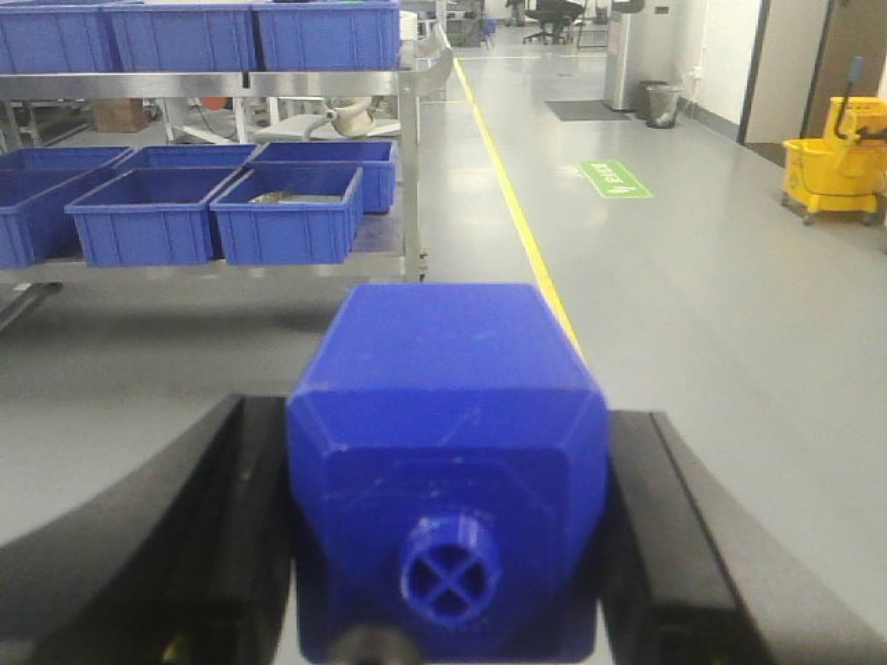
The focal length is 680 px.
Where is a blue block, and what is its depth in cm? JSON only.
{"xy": [445, 345], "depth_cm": 10.1}
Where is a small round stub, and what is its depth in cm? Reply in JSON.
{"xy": [448, 578], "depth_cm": 8.4}
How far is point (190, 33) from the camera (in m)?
1.368
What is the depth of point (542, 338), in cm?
10.4
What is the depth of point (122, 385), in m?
2.008
